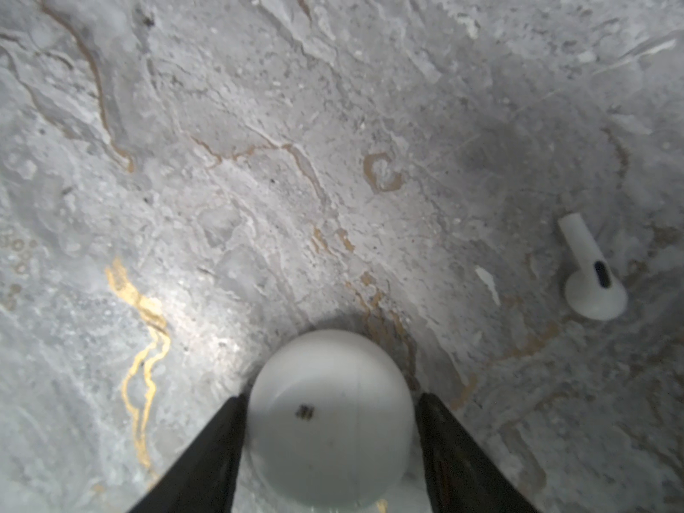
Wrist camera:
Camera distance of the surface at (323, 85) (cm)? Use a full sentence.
Seen from the camera, the surface at (323, 85) lies at a depth of 9.4 centimeters.
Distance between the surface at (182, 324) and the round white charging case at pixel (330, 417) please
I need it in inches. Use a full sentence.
The distance from the surface at (182, 324) to the round white charging case at pixel (330, 417) is 2.2 inches.
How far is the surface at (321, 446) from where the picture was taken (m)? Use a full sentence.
The camera sees the surface at (321, 446) at a depth of 0.080 meters.
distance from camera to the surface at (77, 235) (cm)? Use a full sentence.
The surface at (77, 235) appears at a camera distance of 9.2 centimeters.
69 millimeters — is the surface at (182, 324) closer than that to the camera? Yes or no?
no
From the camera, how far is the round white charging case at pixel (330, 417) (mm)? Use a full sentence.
The distance from the camera to the round white charging case at pixel (330, 417) is 81 millimeters.
